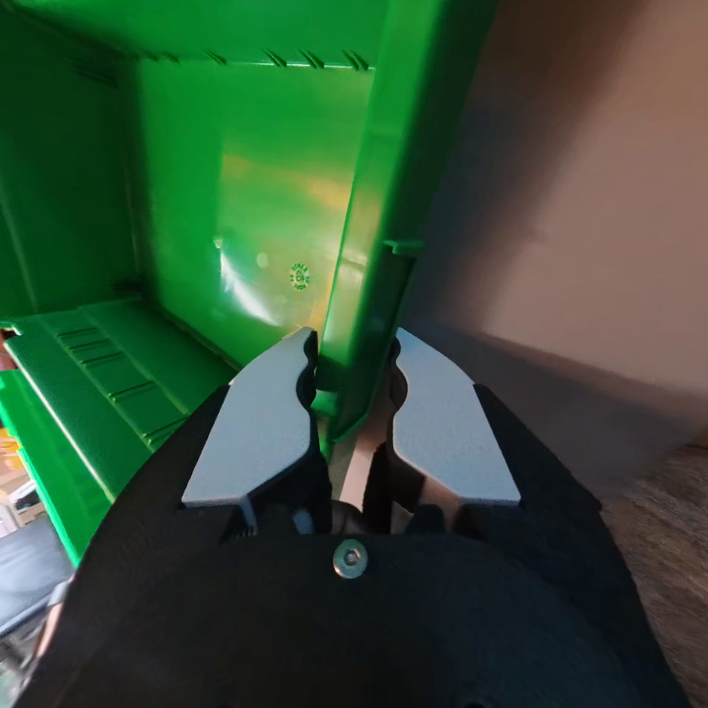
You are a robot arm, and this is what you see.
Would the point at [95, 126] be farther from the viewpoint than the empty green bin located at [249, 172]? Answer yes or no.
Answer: yes
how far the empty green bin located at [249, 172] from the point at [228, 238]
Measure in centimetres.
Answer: about 4.4 cm
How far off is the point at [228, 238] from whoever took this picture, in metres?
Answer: about 0.194 m
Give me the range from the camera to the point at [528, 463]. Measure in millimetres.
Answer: about 69 mm
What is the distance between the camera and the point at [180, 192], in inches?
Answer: about 8.3 in
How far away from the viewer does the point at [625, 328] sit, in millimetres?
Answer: about 96 mm
